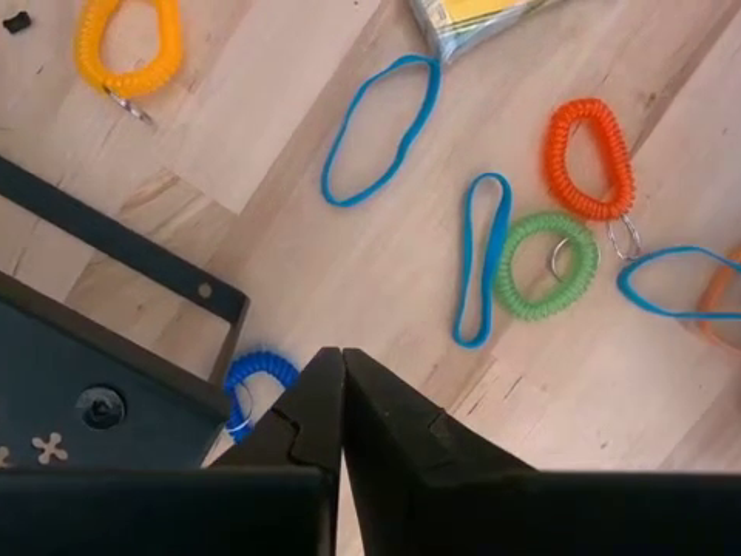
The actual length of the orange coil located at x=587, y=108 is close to six centimetres.
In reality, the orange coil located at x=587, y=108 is four centimetres wide.
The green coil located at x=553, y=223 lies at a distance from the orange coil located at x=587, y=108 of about five centimetres.
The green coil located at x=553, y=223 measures five centimetres across.
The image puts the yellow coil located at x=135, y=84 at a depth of twenty-one centimetres.
